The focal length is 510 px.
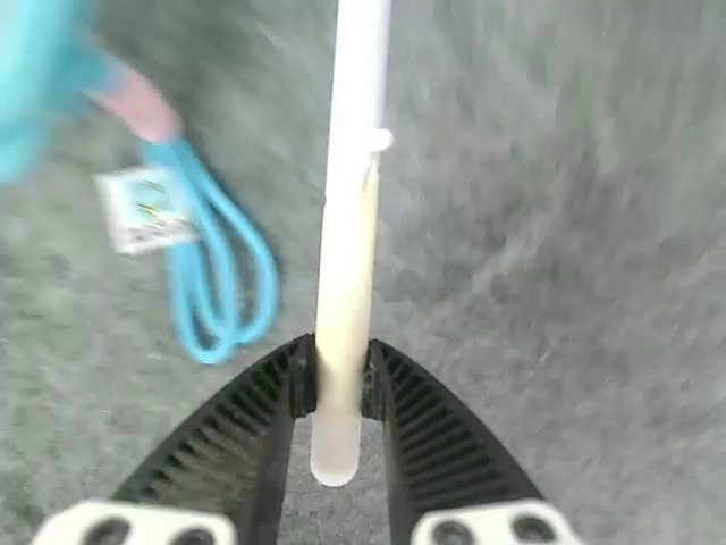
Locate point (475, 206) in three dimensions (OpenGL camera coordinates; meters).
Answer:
(0.043, 0.028, -0.213)

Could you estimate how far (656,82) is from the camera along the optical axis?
21.0 centimetres

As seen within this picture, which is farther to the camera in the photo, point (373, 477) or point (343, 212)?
point (373, 477)

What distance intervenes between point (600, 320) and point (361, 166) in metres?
0.148

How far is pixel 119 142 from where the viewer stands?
0.203 metres

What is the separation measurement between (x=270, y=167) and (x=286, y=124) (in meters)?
0.018

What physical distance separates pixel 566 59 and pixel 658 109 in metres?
0.044

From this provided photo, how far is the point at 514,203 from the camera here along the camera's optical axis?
214mm

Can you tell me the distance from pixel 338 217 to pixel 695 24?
183 millimetres

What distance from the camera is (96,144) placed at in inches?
7.98

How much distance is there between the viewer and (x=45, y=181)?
20.4 centimetres

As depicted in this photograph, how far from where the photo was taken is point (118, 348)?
0.702 ft

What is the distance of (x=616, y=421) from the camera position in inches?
9.07

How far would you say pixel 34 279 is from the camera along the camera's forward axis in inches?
8.21

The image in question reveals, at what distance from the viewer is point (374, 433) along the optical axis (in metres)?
0.223

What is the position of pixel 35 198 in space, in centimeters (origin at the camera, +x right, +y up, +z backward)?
(-13.4, 3.0, -20.4)

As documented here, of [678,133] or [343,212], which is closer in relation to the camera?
[343,212]

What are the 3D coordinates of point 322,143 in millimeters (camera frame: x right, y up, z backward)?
(-21, 52, -207)

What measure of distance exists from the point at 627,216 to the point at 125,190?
0.207 metres

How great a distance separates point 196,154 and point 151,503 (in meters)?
0.157
